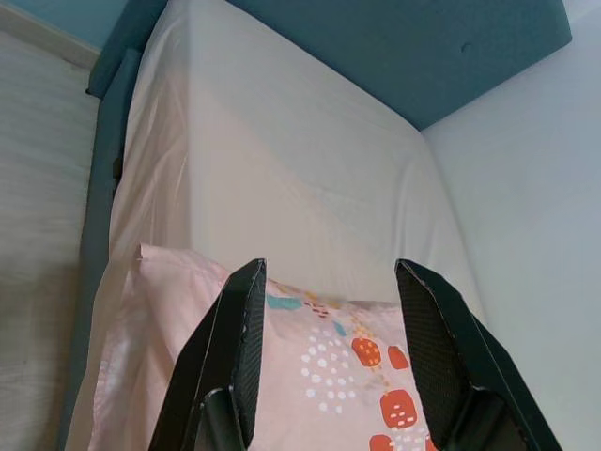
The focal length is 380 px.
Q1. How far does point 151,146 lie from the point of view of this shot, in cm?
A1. approx. 56.3 centimeters

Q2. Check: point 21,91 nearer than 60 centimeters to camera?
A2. no

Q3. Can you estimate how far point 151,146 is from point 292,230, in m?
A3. approx. 0.245 meters

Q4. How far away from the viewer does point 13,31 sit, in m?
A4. approx. 0.849 meters

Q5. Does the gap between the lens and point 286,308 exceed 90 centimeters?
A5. no

